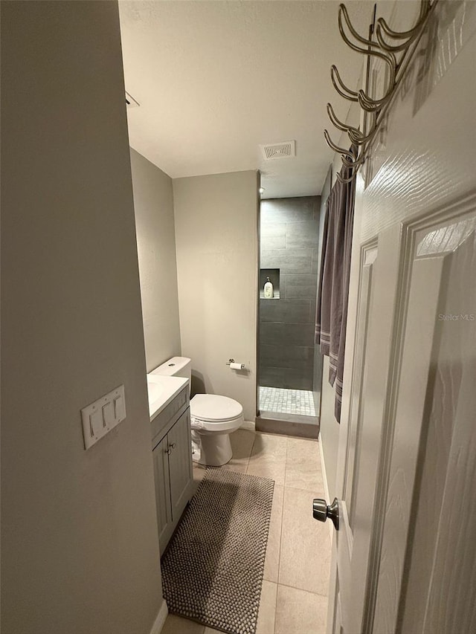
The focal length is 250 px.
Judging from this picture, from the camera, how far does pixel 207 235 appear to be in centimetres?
224

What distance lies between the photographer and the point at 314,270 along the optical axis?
2.85 meters

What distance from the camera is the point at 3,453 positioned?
0.45 m

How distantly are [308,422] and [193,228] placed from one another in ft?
6.84

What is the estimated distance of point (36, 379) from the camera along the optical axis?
1.66ft

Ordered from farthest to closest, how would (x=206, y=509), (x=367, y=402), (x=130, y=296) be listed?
1. (x=206, y=509)
2. (x=130, y=296)
3. (x=367, y=402)

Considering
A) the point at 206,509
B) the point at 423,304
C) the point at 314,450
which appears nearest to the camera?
the point at 423,304

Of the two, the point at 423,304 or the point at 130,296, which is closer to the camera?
the point at 423,304

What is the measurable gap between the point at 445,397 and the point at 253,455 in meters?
2.16

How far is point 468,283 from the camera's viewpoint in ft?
0.67

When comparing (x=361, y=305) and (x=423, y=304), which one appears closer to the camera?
(x=423, y=304)

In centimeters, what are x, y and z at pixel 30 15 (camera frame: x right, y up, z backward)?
(-40, 59, -48)

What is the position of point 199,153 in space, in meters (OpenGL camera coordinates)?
(-0.28, 1.19, -1.79)

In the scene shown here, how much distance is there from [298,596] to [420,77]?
1840 millimetres

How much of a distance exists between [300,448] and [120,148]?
7.76 feet

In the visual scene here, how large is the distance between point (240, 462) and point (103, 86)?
2.29 meters

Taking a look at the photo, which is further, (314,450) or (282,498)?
(314,450)

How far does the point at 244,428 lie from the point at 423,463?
2.36 m

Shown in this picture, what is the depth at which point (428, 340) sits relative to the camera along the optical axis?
266mm

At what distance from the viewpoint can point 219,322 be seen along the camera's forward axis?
2.36m

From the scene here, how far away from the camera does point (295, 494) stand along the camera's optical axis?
67.3 inches

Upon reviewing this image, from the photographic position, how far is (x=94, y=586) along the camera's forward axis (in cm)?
68

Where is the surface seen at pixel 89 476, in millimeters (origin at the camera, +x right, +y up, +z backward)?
(-395, -423, -658)
